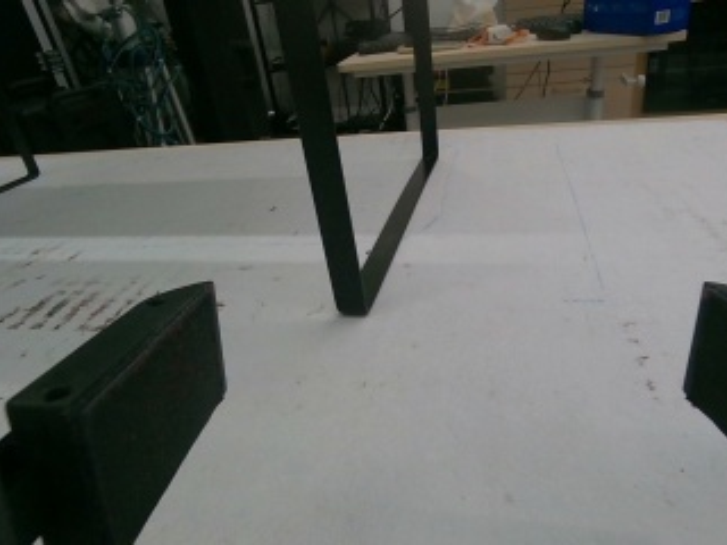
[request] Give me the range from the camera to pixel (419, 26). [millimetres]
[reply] 306 millimetres.
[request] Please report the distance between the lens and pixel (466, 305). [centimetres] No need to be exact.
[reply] 19 centimetres.
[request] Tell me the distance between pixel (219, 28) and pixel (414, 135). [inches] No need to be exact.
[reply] 85 inches.
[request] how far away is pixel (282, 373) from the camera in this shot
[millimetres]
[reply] 171 millimetres.
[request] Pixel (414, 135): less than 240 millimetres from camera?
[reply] No.
